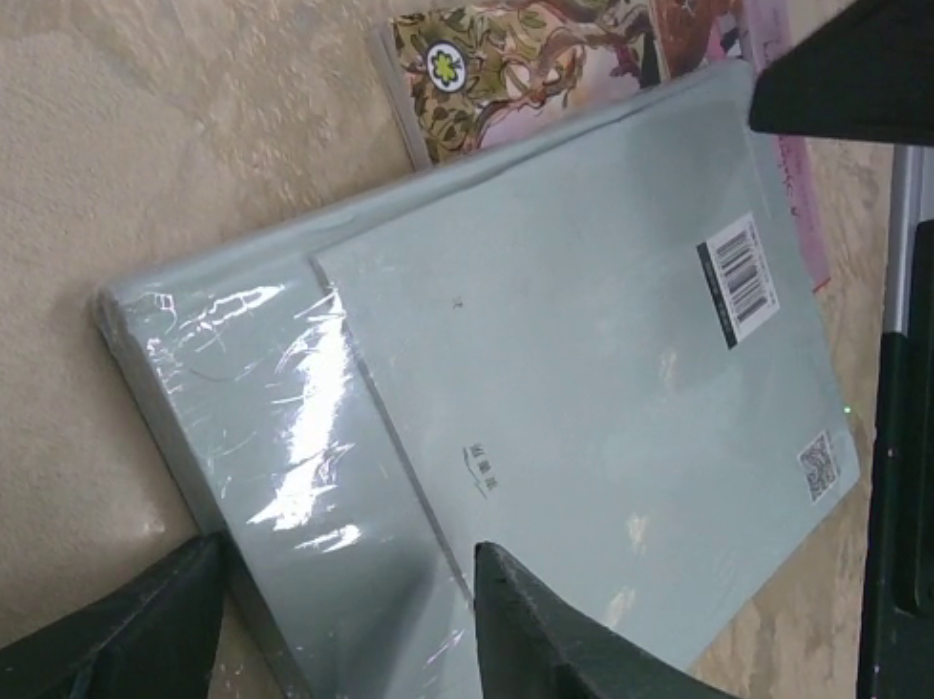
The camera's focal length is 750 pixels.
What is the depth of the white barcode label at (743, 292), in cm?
22.6
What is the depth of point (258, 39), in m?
0.166
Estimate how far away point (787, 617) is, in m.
0.289
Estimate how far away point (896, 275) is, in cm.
36.5
